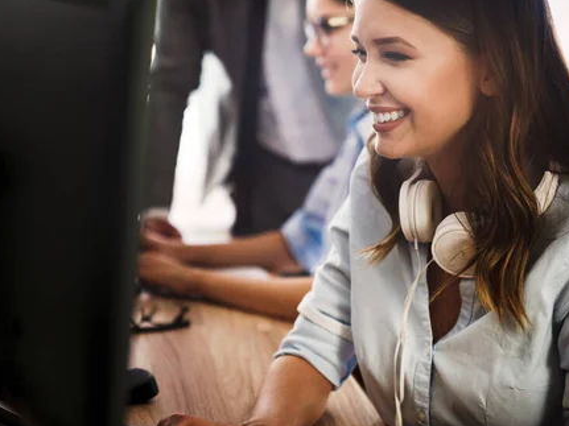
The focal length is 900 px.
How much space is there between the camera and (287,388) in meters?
1.13

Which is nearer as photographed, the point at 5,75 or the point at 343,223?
the point at 5,75

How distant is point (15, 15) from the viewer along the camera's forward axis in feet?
2.40

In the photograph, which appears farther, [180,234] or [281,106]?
[281,106]

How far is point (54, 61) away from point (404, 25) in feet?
1.54

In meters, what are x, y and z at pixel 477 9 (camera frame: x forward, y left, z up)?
(0.98, -0.21, 0.22)

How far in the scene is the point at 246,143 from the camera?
240 cm

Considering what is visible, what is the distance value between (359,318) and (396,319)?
56mm

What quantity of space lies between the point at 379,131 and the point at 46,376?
514 millimetres

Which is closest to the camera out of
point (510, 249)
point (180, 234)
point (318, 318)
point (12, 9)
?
point (12, 9)

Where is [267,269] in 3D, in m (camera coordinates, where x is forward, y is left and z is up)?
(1.93, 0.04, -0.12)

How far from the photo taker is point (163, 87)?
2159 millimetres

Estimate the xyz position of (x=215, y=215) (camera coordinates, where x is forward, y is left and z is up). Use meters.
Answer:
(2.72, 0.21, -0.01)

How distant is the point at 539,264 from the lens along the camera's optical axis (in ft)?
3.23

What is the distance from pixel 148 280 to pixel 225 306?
16cm

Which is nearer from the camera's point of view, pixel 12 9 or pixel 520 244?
pixel 12 9

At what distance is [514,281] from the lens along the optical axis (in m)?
0.99

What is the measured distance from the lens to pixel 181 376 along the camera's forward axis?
123cm

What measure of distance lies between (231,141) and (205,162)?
5.7 inches

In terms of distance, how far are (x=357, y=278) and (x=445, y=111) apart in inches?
10.3

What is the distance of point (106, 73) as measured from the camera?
1.98ft

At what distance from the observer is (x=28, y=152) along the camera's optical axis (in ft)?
2.37

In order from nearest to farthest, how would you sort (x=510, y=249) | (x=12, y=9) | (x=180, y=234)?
(x=12, y=9) → (x=510, y=249) → (x=180, y=234)
